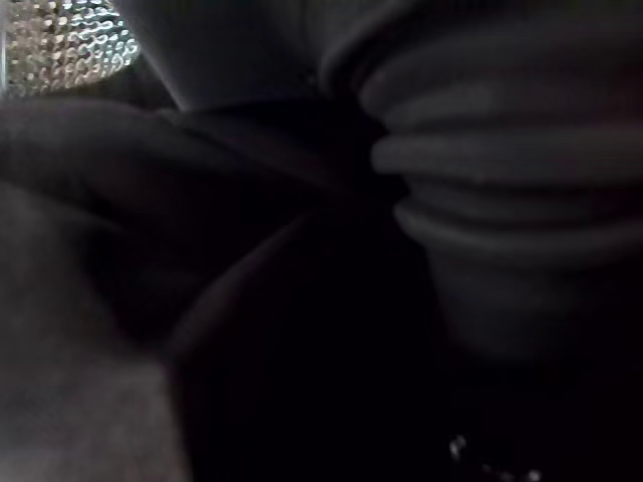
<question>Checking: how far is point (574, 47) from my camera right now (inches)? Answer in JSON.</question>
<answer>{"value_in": 2.6}</answer>
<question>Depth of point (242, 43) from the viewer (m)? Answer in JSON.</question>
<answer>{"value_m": 0.071}</answer>
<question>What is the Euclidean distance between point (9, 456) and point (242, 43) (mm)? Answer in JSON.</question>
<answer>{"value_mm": 86}</answer>
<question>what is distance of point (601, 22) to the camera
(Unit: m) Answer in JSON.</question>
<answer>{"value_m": 0.063}</answer>
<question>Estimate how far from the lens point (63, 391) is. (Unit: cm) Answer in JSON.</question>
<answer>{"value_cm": 5.2}</answer>
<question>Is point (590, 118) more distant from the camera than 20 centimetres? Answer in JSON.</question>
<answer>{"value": false}</answer>
